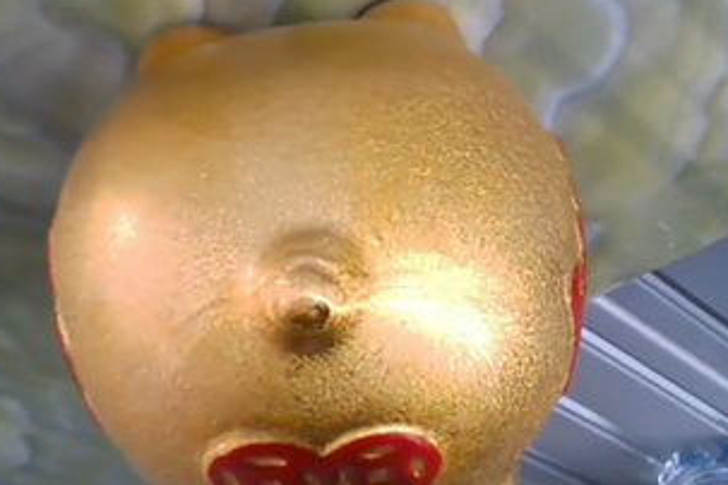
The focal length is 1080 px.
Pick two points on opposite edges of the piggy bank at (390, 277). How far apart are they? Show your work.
Real size ≈ 11.9 cm
Edge pixels: (57, 295), (585, 267)
Apparent size = √((585 − 57)² + (295 − 267)²) = 529 px
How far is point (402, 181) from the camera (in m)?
0.217
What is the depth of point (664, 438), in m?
0.505
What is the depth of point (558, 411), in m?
0.480
